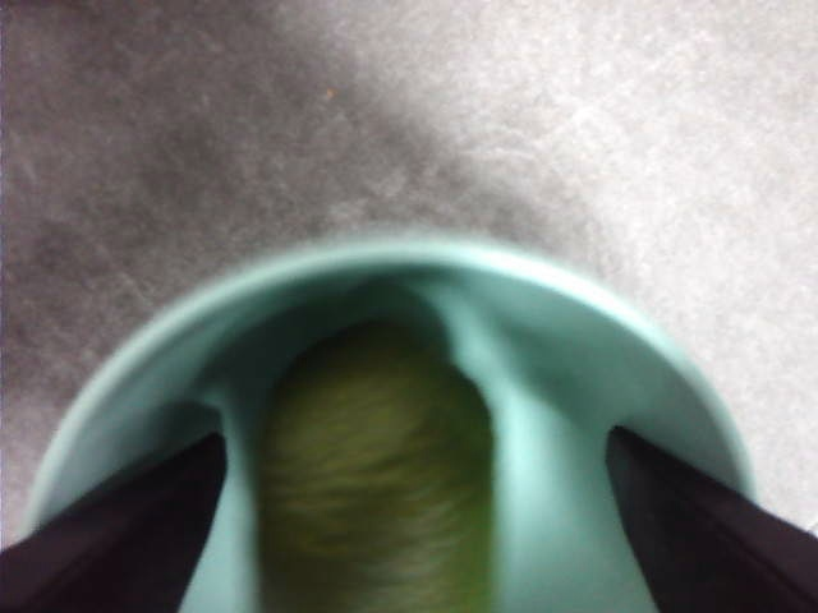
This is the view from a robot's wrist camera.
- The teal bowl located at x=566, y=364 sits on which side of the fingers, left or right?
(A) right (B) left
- (A)
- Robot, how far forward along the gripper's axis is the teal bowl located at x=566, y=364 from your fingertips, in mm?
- 15 millimetres
